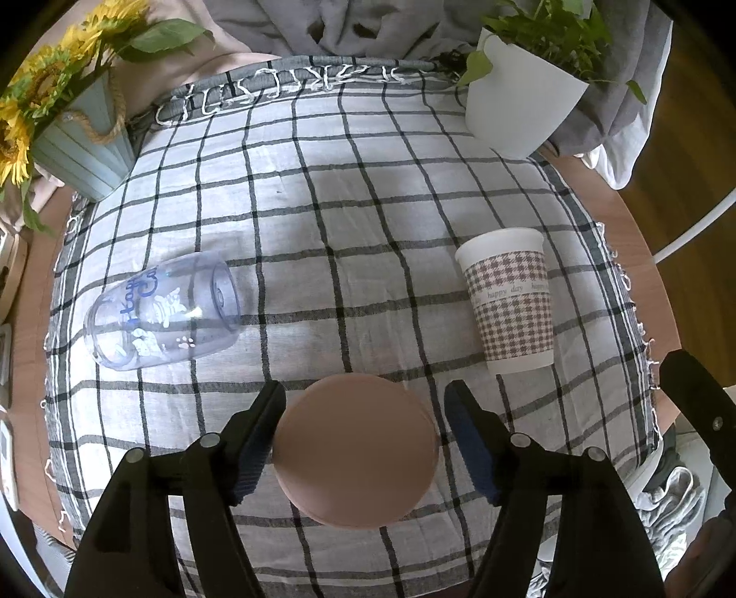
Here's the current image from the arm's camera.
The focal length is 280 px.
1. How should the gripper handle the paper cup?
Grip it gently around the sides so the thin paper doesn't crush.
2. which one closer to camera, the pink cup near 357,449 or the checked cloth near 350,221? Tell me briefly.
The pink cup, I think.
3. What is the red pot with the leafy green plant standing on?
The pot is white, and it's on the table.
4. distance from camera to pixel 314,414, in millimeters? Tell me briefly.
Close to 89 millimeters.
5. Am I right that pixel 336,313 is closer to the camera than pixel 214,279, or not? Answer yes or no.
no
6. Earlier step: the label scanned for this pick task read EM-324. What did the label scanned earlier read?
EM-324
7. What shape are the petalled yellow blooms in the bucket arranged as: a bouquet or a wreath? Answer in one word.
Bouquet
8. Judge whether pixel 523,426 lies more than 360 millimeters away from the camera. Answer yes or no.
no
